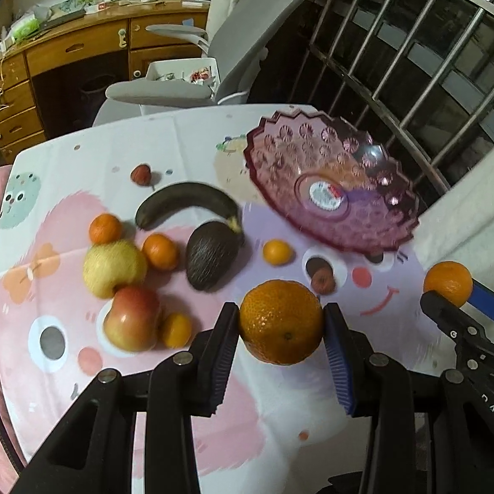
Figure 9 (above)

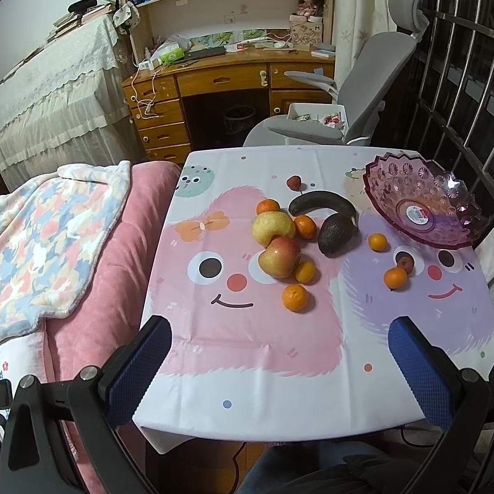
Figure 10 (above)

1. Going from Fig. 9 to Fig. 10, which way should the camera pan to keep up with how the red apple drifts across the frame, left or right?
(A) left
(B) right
(B) right
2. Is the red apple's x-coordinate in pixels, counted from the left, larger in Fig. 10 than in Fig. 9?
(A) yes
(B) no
(A) yes
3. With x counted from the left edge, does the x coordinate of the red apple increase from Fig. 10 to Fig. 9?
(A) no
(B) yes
(A) no
